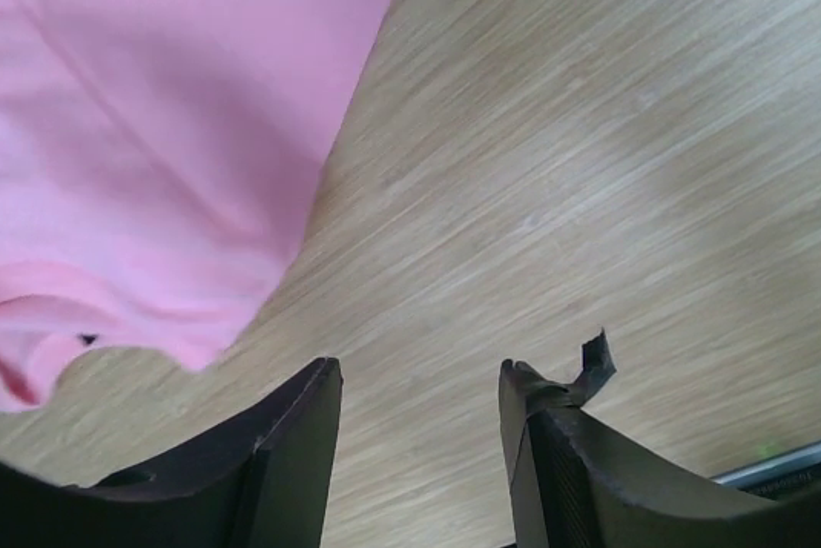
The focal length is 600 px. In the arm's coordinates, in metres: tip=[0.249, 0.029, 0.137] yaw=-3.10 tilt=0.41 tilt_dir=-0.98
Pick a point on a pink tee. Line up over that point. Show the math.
Pink tee: at (145, 89)
Where the gripper would land: (488, 197)
Error right in the picture ≈ -0.149 m
Error up in the picture ≈ 0.039 m
Picture right, in the arm's axes = (cos(yaw), sin(yaw)) = (cos(-3.10), sin(-3.10)) = (-0.999, -0.042)
Picture up, in the arm's axes = (-sin(yaw), cos(yaw)) = (0.042, -0.999)
Move = error right · picture right + error up · picture up = -0.149 · (-0.999, -0.042) + 0.039 · (0.042, -0.999) = (0.150, -0.033) m
Goal = tip + move = (0.249, 0.029) + (0.150, -0.033) = (0.399, -0.004) m
Length of the move = √(0.150² + (-0.033)²) = 0.154 m
Lined up before the move (within 0.02 m)? 0.154 ≥ 0.02, so no
